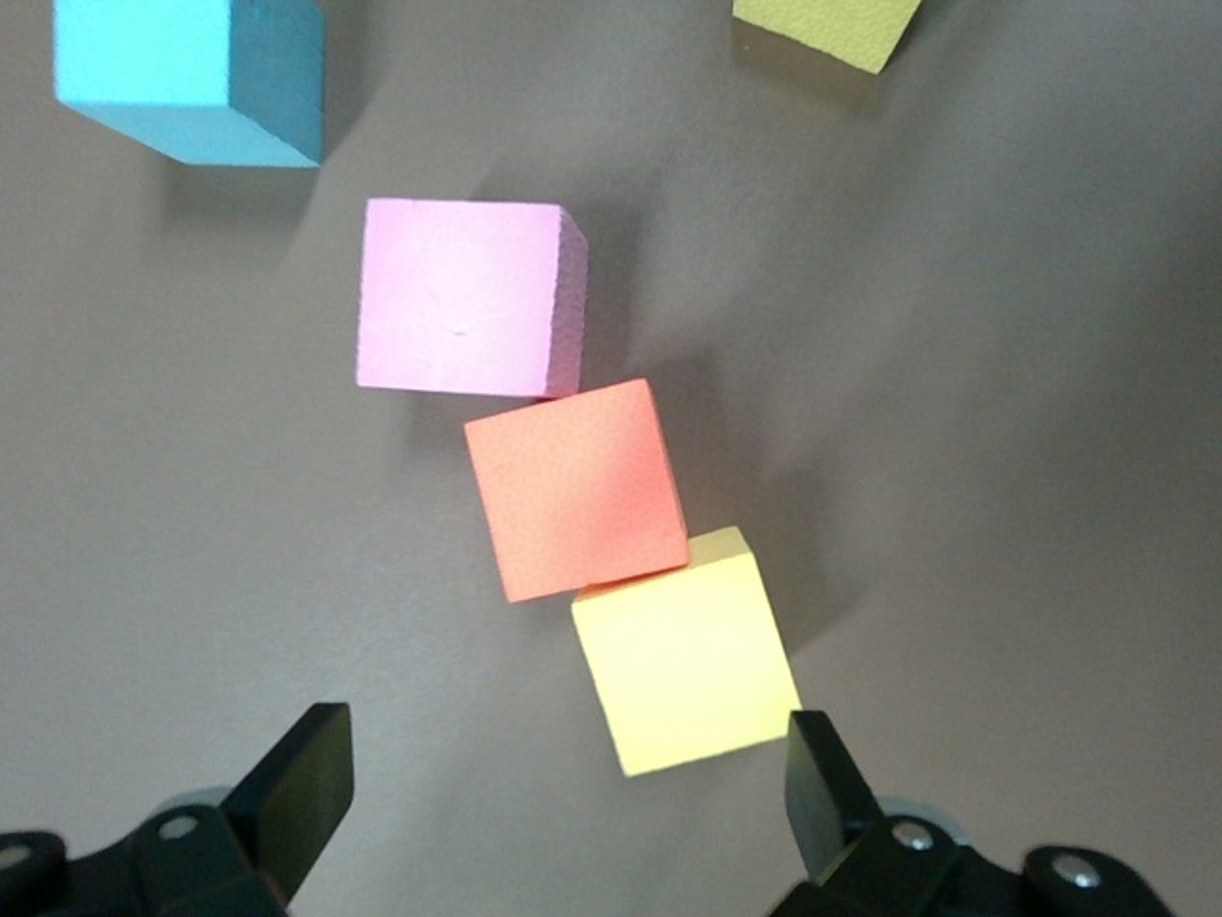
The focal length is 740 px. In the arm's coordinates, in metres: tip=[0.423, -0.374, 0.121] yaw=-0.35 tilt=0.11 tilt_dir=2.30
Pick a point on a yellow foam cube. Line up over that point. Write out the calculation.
Yellow foam cube: at (684, 652)
Going straight down, the gripper lands at: (607, 651)
Error right in the picture: about 0.025 m
Error up in the picture: about -0.001 m
Picture right, in the arm's axes = (cos(yaw), sin(yaw)) = (cos(-0.35), sin(-0.35)) = (0.939, -0.343)
Picture up, in the arm's axes = (-sin(yaw), cos(yaw)) = (0.343, 0.939)
Move = error right * picture right + error up * picture up = 0.025 * (0.939, -0.343) + (-0.001) * (0.343, 0.939) = (0.023, -0.010) m
Goal = tip + move = (0.423, -0.374) + (0.023, -0.010) = (0.446, -0.384) m
Length of the move = sqrt(0.023^2 + (-0.010)^2) = 0.025 m
Lined up to begin with (within 0.02 m)? 0.025 >= 0.02, so no
